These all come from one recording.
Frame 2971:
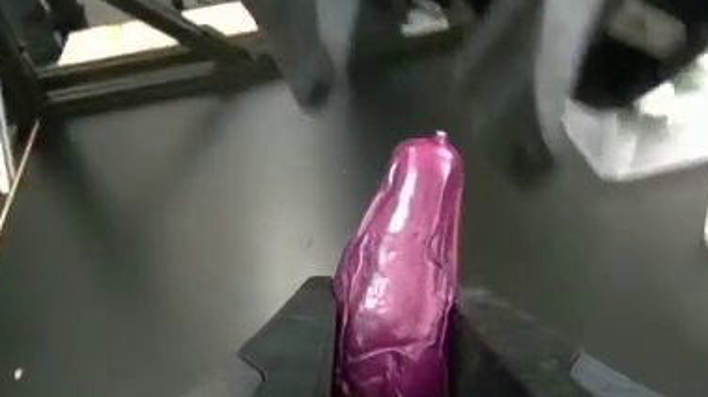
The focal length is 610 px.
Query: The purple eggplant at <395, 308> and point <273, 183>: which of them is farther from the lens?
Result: point <273, 183>
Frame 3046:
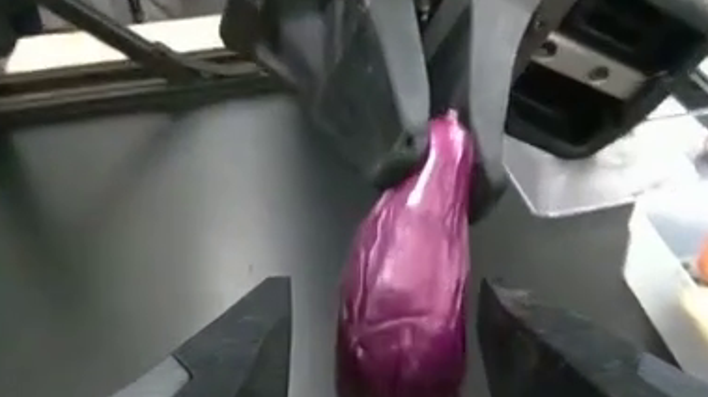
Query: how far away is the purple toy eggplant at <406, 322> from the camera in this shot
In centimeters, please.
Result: approximately 9.2 centimetres
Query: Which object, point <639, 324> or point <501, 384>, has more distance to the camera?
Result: point <639, 324>
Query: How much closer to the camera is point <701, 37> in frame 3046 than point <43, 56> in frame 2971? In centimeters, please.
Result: 50.0 centimetres
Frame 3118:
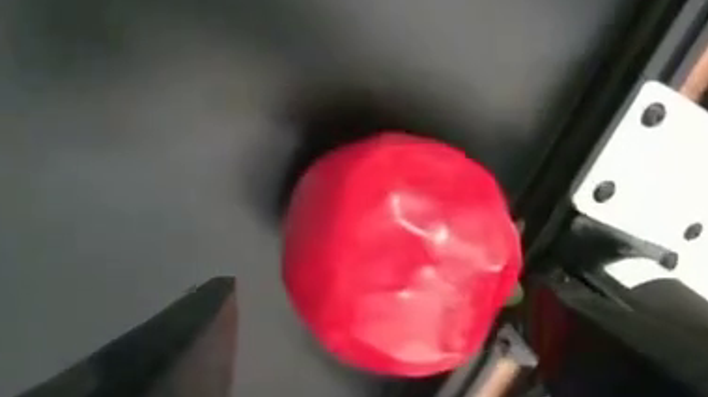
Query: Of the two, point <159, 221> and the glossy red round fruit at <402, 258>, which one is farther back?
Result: point <159, 221>
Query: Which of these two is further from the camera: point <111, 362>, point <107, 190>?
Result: point <107, 190>
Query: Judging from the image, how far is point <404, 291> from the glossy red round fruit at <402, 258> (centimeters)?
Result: approximately 0.9 centimetres
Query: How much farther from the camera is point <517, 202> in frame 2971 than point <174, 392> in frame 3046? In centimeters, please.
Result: 40.8 centimetres
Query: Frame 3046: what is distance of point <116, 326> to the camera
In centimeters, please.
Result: approximately 43.4 centimetres
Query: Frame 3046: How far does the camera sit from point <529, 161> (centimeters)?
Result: approximately 55.1 centimetres
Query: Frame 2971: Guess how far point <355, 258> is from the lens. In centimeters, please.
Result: approximately 9.3 centimetres
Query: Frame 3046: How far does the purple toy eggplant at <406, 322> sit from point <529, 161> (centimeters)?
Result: approximately 48.6 centimetres
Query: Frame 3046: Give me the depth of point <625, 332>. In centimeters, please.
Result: approximately 42.0 centimetres
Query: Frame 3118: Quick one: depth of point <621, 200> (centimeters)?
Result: approximately 22.6 centimetres
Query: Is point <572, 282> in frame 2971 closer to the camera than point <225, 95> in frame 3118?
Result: no
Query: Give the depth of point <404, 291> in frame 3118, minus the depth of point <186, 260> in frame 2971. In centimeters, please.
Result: -30.9 centimetres
